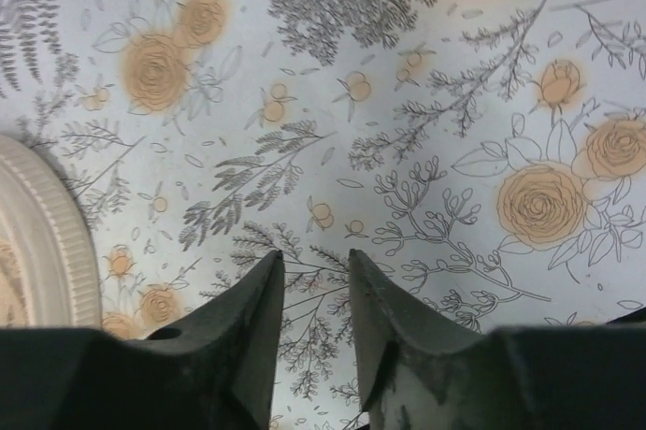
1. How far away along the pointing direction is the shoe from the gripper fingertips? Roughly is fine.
35 millimetres.
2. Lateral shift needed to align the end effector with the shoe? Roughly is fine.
Left: 168 millimetres.
